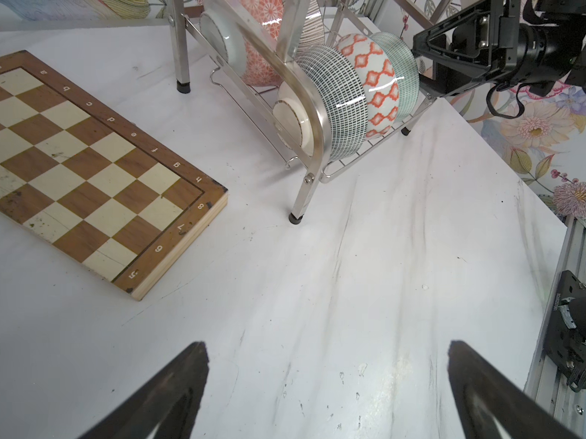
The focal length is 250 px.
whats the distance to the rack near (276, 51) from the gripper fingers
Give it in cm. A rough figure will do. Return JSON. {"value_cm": 20}
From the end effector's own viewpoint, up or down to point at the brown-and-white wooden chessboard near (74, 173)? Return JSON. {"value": "up"}
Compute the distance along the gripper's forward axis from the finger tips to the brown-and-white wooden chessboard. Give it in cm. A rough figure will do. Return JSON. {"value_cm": 15}
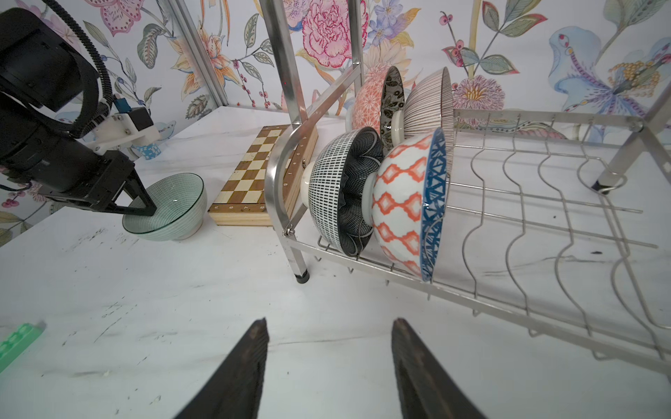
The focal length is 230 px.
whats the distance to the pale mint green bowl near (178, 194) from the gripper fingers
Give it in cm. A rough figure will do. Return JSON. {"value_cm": 39}
